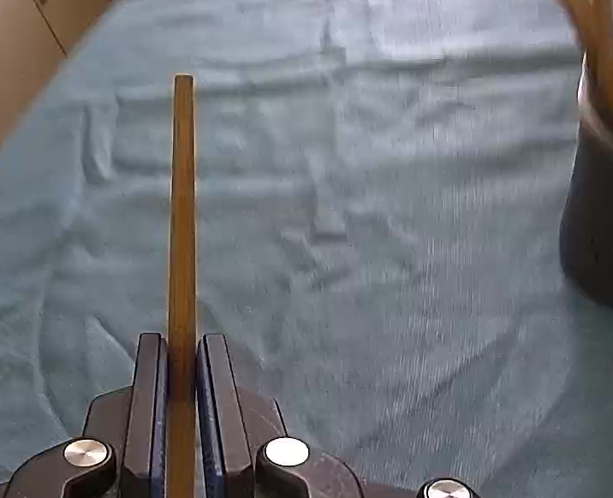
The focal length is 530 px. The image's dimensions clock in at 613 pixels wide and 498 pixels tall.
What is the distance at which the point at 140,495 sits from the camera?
7.3 cm

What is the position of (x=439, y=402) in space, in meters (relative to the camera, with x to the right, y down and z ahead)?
(0.059, 0.064, 0.213)

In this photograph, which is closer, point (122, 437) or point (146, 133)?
point (122, 437)

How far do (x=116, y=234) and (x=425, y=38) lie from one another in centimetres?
27.0

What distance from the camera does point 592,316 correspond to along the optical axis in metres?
0.220

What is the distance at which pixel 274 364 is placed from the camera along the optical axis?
0.779 ft

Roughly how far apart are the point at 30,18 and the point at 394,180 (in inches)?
49.72

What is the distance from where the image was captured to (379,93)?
1.128 ft

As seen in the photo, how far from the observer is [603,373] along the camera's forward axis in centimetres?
20.3

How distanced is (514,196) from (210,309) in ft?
0.568

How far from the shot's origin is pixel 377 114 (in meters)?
0.332

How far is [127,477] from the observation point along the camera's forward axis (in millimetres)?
75

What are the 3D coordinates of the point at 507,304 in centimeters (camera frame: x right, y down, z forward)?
(9.6, 2.6, 23.4)

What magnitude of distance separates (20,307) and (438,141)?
272 millimetres

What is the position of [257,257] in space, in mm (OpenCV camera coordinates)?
(-26, 5, 278)

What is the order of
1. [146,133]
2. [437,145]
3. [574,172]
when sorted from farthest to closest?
[146,133], [437,145], [574,172]

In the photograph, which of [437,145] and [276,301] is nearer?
[276,301]

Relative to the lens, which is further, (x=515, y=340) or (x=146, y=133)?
(x=146, y=133)

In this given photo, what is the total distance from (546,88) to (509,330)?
17.9 cm

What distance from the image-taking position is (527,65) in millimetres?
333

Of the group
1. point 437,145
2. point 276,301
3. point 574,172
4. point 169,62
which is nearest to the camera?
point 574,172

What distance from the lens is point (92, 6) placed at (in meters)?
1.388

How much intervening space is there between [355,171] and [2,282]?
9.22 inches
